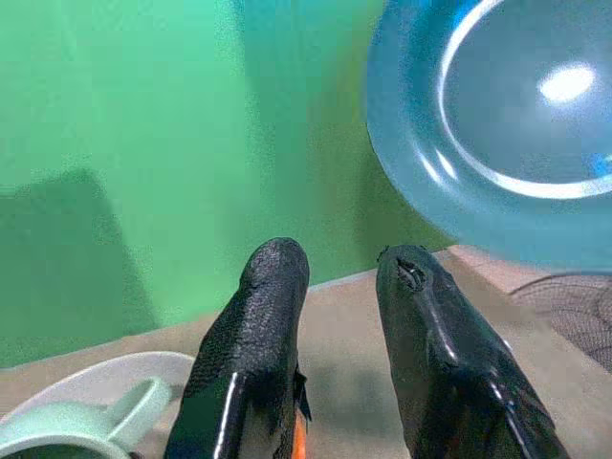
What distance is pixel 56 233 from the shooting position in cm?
36.5

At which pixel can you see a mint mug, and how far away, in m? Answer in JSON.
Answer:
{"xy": [56, 429], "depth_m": 0.192}

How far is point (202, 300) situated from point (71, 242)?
0.140 metres

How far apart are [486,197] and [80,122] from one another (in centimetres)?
33.2

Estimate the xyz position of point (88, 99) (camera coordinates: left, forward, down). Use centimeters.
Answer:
(19.1, 33.0, -11.4)

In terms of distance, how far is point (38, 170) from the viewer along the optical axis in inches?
13.46

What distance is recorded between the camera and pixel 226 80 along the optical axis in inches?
13.65

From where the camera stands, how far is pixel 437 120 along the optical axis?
255 mm

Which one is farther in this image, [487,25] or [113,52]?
[113,52]

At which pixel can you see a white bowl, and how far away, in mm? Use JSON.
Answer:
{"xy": [95, 383], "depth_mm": 284}

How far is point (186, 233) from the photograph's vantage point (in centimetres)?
39.1

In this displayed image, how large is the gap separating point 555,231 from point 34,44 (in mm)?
400

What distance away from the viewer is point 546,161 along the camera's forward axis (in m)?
0.237

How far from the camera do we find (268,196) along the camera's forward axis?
39.4 cm

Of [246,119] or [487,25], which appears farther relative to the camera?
[246,119]

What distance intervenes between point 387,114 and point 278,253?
0.194m

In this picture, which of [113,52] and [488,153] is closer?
[488,153]

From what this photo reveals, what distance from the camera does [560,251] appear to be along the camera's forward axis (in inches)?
8.27

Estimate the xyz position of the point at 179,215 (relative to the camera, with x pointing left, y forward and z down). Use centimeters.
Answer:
(13.0, 38.3, -1.7)
